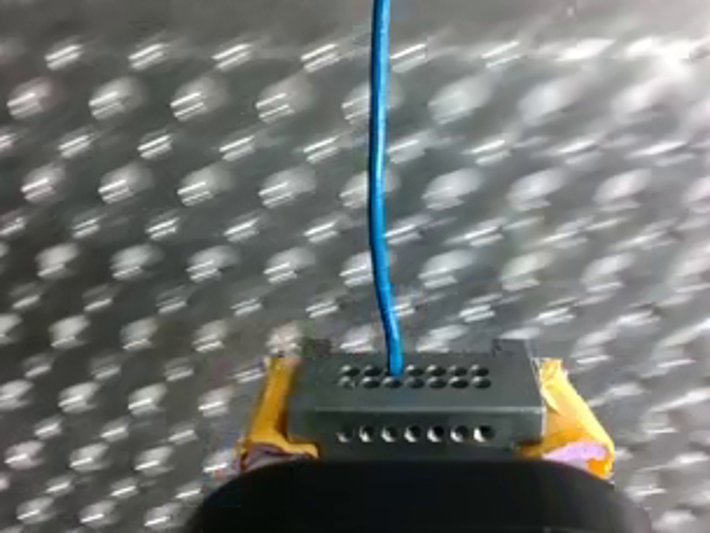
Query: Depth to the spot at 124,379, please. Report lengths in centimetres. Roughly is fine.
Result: 20
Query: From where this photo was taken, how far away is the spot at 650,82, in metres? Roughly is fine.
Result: 0.15
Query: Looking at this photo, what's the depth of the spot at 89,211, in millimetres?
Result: 181
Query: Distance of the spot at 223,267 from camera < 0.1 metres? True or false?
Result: False
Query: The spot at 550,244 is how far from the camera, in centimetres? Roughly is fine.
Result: 17
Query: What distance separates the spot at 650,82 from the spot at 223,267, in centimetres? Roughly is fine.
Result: 11
